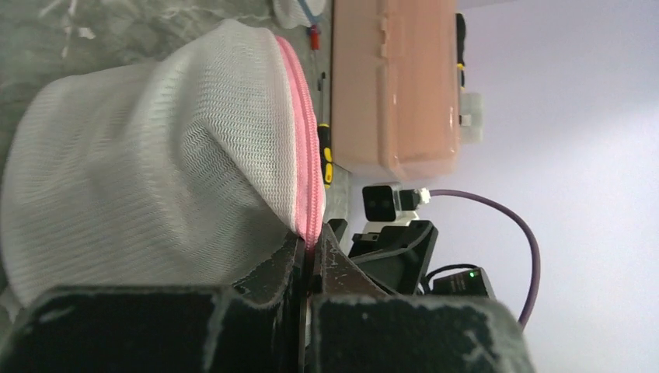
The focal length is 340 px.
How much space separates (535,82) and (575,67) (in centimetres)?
7.7

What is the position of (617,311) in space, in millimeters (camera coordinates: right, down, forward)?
(519, 221, 596)

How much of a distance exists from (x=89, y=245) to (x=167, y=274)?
0.112 ft

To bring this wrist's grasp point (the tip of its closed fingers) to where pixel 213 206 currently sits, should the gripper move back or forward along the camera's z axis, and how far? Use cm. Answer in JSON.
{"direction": "back", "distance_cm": 2.5}

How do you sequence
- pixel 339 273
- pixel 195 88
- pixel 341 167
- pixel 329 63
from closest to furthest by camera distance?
pixel 339 273 → pixel 195 88 → pixel 329 63 → pixel 341 167

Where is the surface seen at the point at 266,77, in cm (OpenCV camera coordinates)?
(-2.3, -4.0, 12.1)

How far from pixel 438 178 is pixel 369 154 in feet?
0.82

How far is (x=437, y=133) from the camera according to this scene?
1.740 feet

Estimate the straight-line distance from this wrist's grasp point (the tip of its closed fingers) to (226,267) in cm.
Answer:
4.1

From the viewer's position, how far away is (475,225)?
694 millimetres

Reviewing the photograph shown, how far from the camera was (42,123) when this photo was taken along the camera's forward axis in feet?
0.49

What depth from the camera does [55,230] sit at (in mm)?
134

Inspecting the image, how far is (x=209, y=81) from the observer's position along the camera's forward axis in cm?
11.6

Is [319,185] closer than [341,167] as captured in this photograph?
Yes

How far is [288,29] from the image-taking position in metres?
0.44

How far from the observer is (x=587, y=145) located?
25.63 inches

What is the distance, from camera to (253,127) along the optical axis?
0.376 feet

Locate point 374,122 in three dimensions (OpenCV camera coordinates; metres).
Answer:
(0.075, -0.109, 0.553)

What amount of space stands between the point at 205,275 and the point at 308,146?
0.07m

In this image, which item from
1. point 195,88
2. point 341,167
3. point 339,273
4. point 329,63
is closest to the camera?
point 339,273

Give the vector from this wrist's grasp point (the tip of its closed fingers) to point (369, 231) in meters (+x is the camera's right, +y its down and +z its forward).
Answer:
(0.051, 0.030, 0.222)

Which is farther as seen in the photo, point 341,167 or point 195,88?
point 341,167

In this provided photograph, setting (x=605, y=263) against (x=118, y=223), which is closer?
(x=118, y=223)

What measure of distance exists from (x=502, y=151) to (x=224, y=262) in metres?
0.71

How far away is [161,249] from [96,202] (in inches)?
1.22

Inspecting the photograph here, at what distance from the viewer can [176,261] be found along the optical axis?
12.9cm

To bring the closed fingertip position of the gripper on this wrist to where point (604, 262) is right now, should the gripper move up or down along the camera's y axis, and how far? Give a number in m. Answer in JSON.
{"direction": "down", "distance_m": 0.119}
